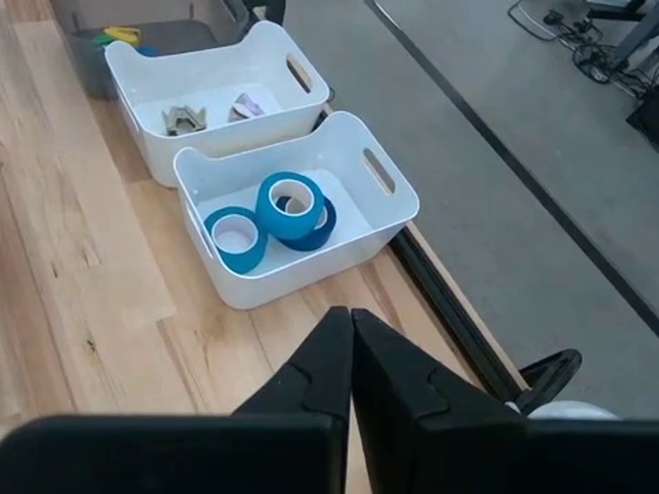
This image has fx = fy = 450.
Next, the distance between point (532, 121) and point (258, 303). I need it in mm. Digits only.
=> 2138
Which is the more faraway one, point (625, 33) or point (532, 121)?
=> point (625, 33)
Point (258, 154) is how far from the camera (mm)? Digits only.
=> 433
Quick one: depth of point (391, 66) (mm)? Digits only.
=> 2132
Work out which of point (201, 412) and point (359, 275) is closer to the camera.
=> point (201, 412)
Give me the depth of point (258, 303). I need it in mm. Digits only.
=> 404
